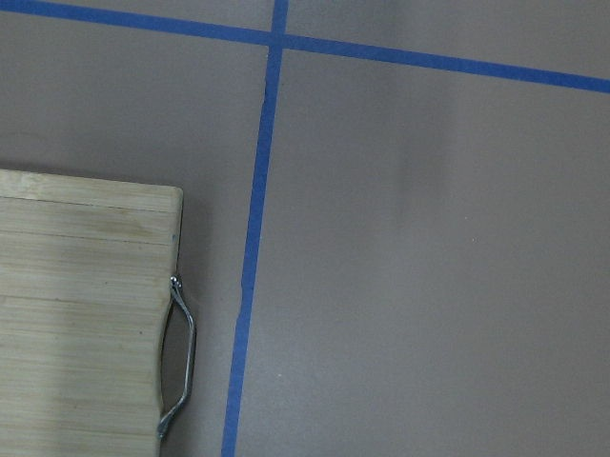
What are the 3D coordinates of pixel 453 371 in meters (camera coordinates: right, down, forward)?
(0.114, 0.113, 0.343)

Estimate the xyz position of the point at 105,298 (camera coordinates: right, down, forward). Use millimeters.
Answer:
(-140, 50, 306)

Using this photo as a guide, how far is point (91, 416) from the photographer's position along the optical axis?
0.31 meters

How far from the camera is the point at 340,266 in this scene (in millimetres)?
336

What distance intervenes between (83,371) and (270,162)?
19.9 centimetres

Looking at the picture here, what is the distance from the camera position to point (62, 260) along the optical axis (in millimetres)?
304

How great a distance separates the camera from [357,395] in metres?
0.34

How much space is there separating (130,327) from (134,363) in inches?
0.99

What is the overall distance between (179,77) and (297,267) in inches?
6.51

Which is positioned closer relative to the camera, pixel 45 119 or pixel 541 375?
pixel 45 119

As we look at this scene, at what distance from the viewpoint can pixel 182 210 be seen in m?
0.33

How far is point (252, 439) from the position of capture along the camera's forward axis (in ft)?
1.10

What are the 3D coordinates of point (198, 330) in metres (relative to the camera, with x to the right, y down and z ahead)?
(-0.080, 0.078, 0.329)

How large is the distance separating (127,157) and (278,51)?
0.14 meters

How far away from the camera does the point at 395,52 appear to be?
334mm

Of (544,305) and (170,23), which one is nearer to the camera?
(170,23)

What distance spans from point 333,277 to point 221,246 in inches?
3.44

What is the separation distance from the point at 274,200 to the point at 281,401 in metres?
0.15

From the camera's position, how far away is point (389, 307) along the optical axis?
33.9 centimetres

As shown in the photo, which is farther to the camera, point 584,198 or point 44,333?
point 584,198

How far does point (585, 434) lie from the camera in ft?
1.15
